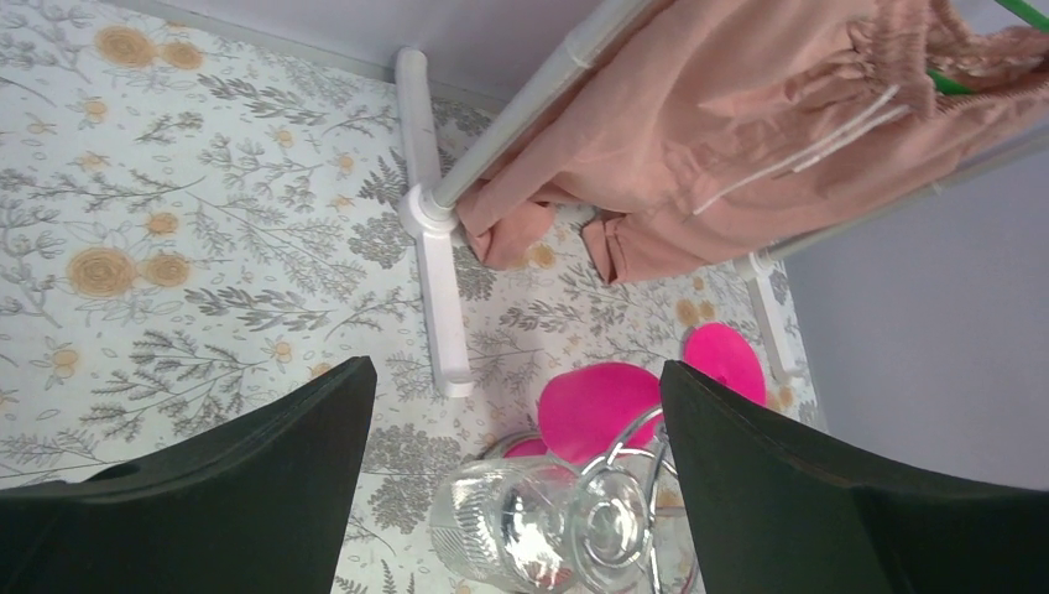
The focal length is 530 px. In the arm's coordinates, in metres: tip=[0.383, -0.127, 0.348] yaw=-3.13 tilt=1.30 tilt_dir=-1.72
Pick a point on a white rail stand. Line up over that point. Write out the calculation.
White rail stand: pixel (431, 266)
Spot straight below the gripper: (308, 462)
Offset right in the picture: about 0.080 m
Offset up in the picture: about 0.182 m
Picture right, in the arm's axes = (cos(yaw), sin(yaw)) = (cos(-3.13), sin(-3.13)) = (-1.000, -0.012)
Picture up, in the arm's axes = (-sin(yaw), cos(yaw)) = (0.012, -1.000)
Move = offset right * picture right + offset up * picture up = 0.080 * (-1.000, -0.012) + 0.182 * (0.012, -1.000) = (-0.078, -0.183) m
Target = tip + move = (0.383, -0.127) + (-0.078, -0.183) = (0.305, -0.310) m
Length of the move = sqrt((-0.078)^2 + (-0.183)^2) = 0.199 m
Lined up before the move (within 0.02 m)? 0.199 >= 0.02, so no
